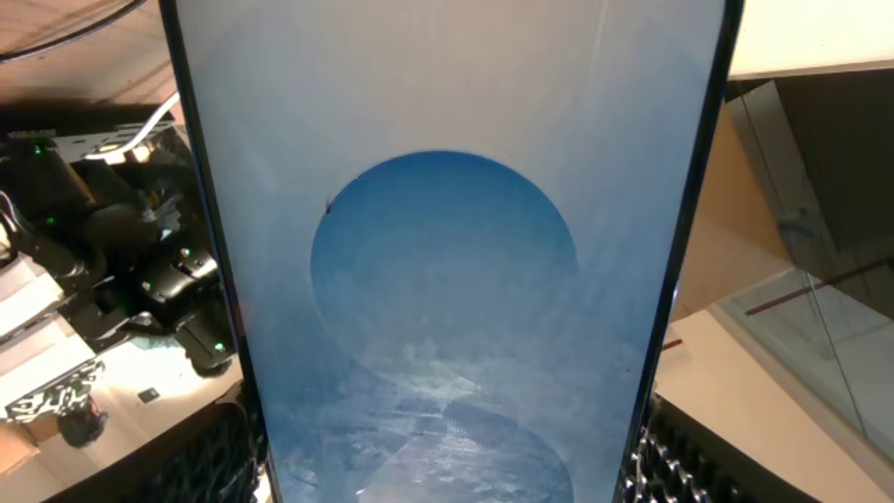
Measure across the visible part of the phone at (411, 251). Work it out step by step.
Real span ≈ 8.0 cm
Edge pixels: (217, 251), (682, 251)
Span in the image = 682 - 217 = 465 px
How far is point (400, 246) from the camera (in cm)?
7.7
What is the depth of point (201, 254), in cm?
40.6
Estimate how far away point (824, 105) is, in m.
0.689
